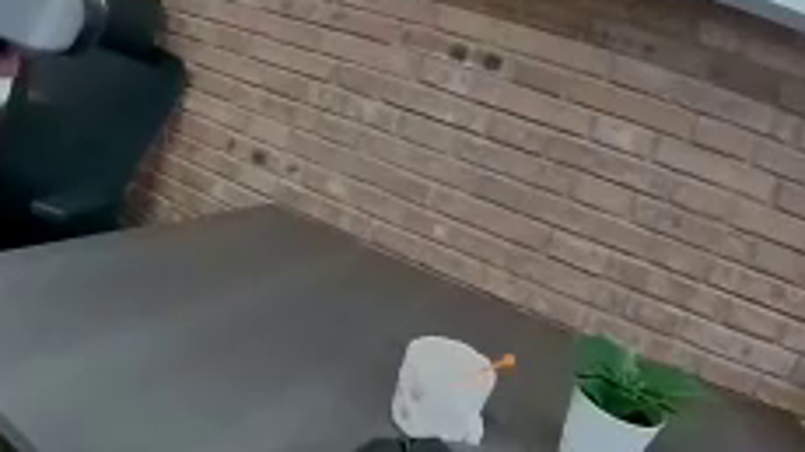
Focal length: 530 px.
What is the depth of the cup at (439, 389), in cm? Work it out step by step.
Actual size ≈ 9.5 cm
Edges: (396, 378), (484, 402)
Size in the image = √((484 − 396)² + (402 − 378)²) = 91 px
Distance from the camera = focal length × actual size ÷ size in the image = 530 × 9.5 ÷ 91 = 55.3 cm
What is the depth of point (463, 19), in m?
1.027
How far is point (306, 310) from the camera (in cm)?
74.9
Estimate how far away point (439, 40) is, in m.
1.047
